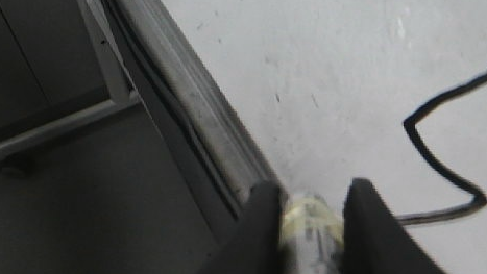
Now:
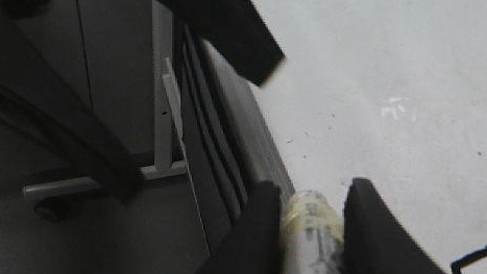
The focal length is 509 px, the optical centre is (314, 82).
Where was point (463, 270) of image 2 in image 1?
[418, 125]
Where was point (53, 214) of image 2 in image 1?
[20, 170]
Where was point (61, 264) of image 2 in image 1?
[42, 216]
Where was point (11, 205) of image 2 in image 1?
out of view
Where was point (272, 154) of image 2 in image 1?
[182, 45]
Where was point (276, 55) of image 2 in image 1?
moved
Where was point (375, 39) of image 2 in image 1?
out of view
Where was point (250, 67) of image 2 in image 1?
moved
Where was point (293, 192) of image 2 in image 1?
[213, 82]
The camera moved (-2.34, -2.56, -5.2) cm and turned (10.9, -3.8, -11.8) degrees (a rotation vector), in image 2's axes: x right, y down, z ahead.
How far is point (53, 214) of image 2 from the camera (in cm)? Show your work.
Match in image 1: (20, 170)
Lens distortion: small
With the camera's turn undone = (20, 170) rotated by (-10.9, 3.8, 11.8) degrees = (31, 208)
Disparity in x = 31 - 53 = -22 px
Pixels from centre = 31 - 314 = -283 px
Depth = (focal length · move right - pixels from centre · move ahead) / disparity = (509 · (-2.34) - (-283) · (-5.2)) / (-22) = (-1191.06 - 1471.6) / (-22) = -2662.66 / (-22) = 121.0 cm
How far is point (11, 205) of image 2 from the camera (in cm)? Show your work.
Match in image 1: out of view, so can't triangulate
Depth ≈ 123.6 cm
